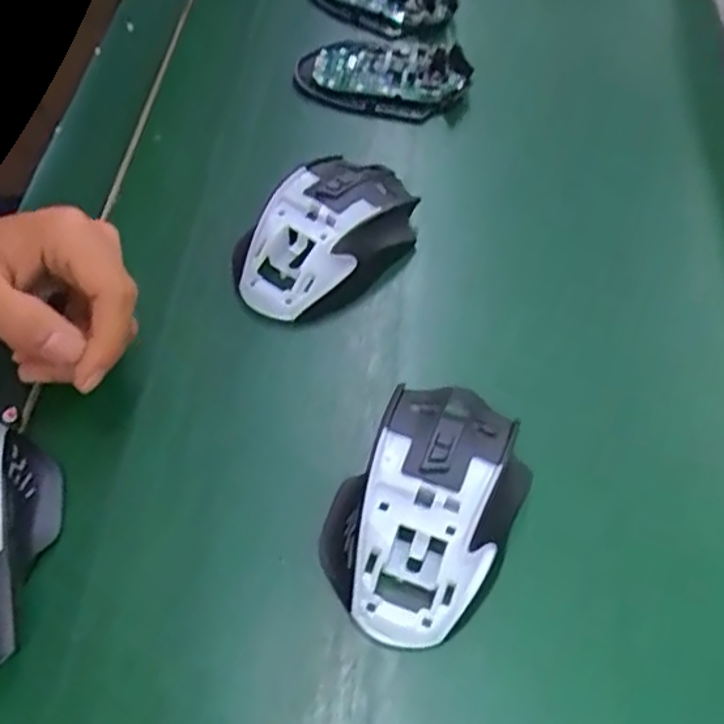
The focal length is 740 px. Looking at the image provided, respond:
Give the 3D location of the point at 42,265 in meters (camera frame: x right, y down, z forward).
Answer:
(-0.141, -0.042, 0.327)

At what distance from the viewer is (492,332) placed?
2.848 feet

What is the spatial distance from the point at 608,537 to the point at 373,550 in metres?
0.582

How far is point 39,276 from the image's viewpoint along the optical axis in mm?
331

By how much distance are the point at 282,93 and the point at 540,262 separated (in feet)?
1.133

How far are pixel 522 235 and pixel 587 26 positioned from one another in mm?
333

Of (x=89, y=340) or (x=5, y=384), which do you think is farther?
(x=5, y=384)

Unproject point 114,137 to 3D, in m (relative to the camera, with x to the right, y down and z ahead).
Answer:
(-0.159, -0.144, 0.476)

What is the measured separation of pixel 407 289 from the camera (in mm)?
937

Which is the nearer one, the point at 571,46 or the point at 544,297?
the point at 571,46

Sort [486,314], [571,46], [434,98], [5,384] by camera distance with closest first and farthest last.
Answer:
[5,384] → [571,46] → [434,98] → [486,314]

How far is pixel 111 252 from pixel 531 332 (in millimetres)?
577

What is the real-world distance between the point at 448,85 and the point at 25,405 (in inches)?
12.98

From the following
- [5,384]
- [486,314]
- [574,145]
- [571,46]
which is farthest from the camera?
[486,314]

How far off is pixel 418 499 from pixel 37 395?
0.194 m

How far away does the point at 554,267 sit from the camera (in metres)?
0.728

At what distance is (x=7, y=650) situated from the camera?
27.6 cm

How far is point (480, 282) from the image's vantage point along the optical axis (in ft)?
2.739

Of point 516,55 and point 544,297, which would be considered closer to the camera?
point 516,55

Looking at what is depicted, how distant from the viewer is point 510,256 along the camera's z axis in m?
0.767

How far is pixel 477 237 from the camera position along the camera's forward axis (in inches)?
31.31

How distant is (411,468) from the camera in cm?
30.7

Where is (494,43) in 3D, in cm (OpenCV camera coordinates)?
(10.9, -26.2, 60.9)
